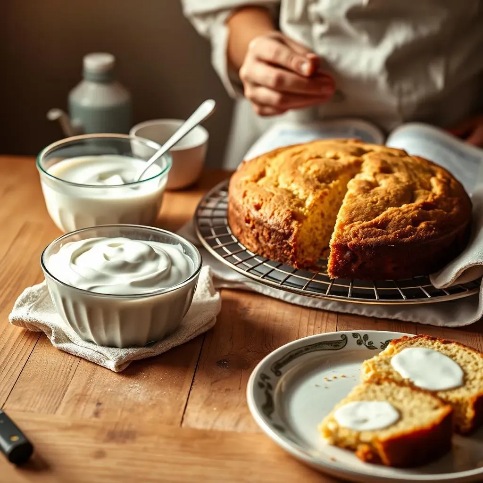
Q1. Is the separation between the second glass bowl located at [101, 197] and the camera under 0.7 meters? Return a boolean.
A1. False

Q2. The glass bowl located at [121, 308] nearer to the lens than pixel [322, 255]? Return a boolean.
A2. True

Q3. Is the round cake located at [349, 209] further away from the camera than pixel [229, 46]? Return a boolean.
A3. False

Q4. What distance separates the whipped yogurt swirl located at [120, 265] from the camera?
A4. 80.0 centimeters.

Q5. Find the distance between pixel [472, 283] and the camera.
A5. 91.3 centimeters.

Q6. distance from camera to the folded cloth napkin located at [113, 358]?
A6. 79.6 centimeters.

